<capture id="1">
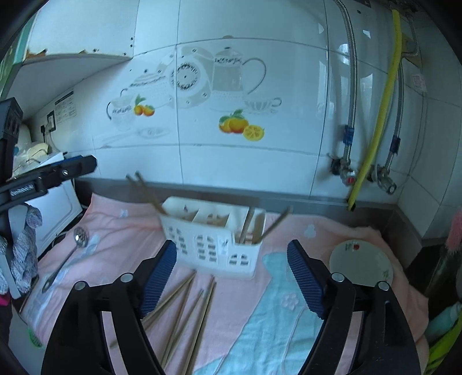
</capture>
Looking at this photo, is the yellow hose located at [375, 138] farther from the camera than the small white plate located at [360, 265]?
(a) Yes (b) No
(b) No
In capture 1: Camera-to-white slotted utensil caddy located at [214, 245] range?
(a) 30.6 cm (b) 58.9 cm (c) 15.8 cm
(a) 30.6 cm
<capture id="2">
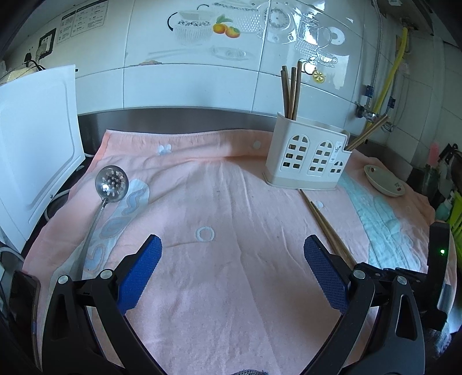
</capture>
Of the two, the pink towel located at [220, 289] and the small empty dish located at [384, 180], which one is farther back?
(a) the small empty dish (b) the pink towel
(a) the small empty dish
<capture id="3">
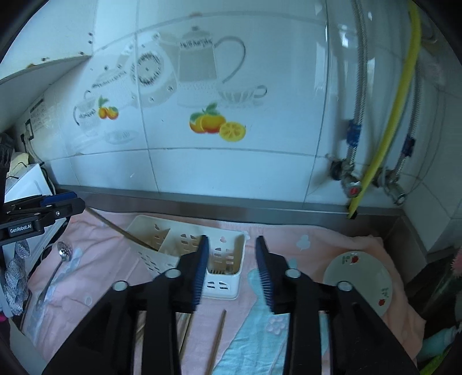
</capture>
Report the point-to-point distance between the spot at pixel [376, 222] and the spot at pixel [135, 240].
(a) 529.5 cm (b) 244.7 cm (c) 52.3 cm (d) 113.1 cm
(c) 52.3 cm
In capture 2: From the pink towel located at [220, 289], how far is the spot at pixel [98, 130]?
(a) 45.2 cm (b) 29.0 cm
(a) 45.2 cm
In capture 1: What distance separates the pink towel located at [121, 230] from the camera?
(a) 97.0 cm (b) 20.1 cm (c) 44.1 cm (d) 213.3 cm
(c) 44.1 cm
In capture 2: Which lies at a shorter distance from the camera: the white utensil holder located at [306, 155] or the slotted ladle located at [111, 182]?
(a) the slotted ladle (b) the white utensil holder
(a) the slotted ladle
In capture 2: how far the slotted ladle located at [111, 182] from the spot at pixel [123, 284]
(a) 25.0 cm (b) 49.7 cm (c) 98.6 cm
(a) 25.0 cm
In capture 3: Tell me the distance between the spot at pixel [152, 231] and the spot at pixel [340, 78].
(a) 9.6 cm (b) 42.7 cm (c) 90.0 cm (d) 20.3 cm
(b) 42.7 cm
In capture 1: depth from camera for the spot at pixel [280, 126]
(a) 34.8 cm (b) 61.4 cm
(a) 34.8 cm
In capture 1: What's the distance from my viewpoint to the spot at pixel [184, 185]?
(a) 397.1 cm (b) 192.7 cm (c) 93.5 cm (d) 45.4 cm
(d) 45.4 cm
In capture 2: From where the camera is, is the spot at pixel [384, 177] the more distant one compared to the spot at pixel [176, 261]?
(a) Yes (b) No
(a) Yes
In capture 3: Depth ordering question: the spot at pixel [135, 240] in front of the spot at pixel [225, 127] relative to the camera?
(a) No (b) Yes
(b) Yes
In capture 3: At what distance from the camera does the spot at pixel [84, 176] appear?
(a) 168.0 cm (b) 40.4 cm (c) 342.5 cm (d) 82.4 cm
(b) 40.4 cm
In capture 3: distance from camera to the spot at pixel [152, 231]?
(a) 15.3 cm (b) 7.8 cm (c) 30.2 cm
(c) 30.2 cm
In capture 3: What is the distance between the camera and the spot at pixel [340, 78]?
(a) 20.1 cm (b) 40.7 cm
(a) 20.1 cm
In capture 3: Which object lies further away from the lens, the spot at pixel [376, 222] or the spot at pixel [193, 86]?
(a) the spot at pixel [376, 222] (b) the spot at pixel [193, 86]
(a) the spot at pixel [376, 222]
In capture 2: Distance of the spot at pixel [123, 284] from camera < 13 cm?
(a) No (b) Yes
(b) Yes
